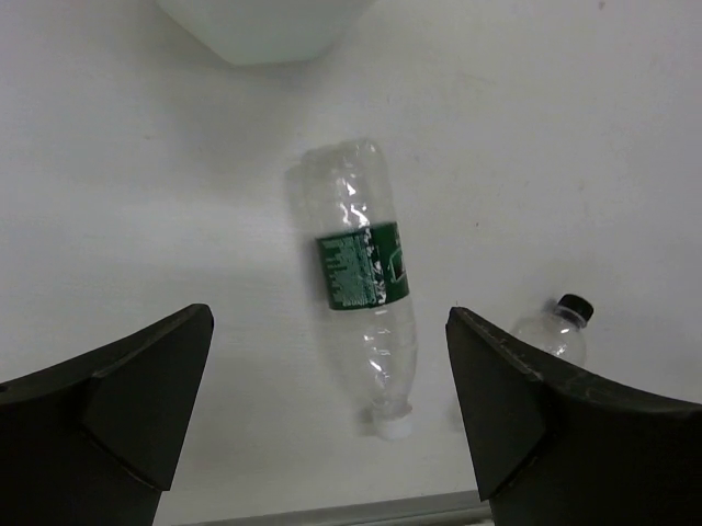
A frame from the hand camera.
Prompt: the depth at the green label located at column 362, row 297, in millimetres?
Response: Around 296 millimetres.

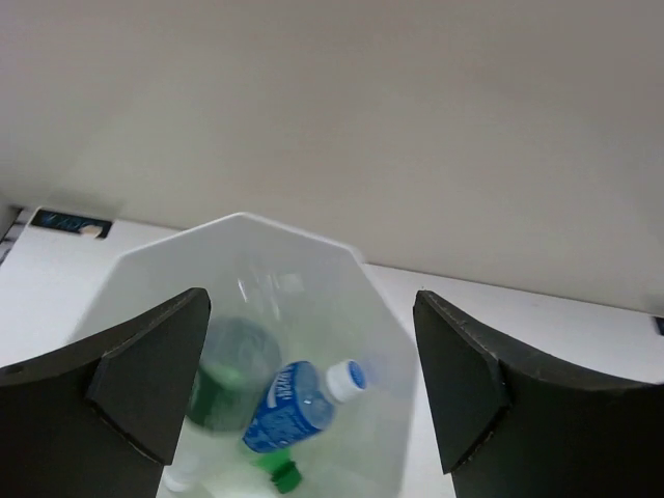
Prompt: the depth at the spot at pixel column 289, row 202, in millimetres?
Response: Around 534 millimetres.

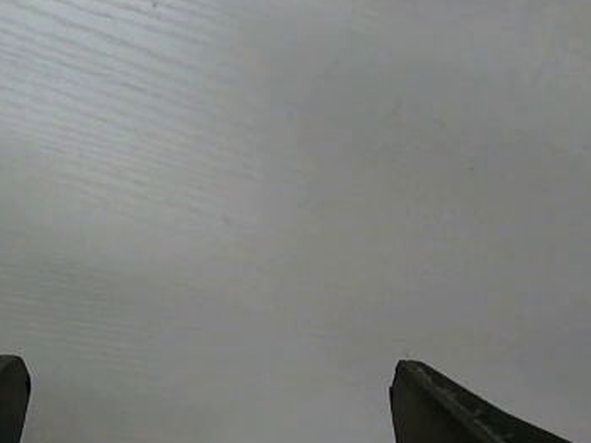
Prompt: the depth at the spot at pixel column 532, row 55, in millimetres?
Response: Around 357 millimetres.

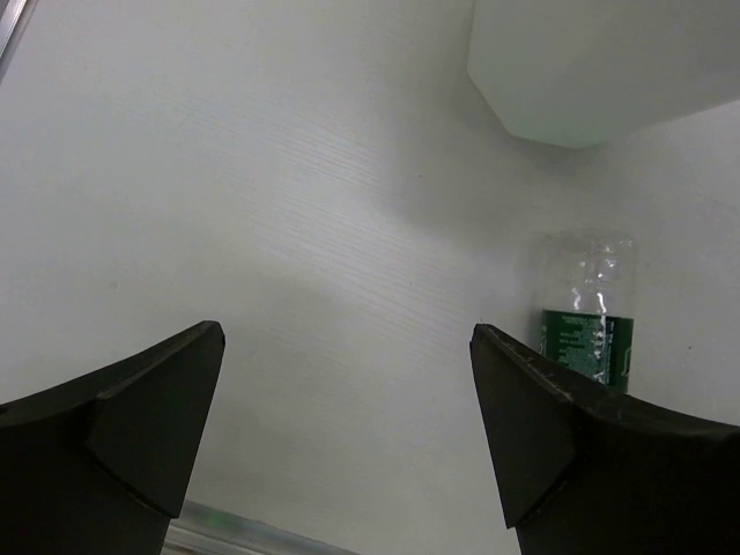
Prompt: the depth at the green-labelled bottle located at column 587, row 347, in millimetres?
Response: Around 312 millimetres.

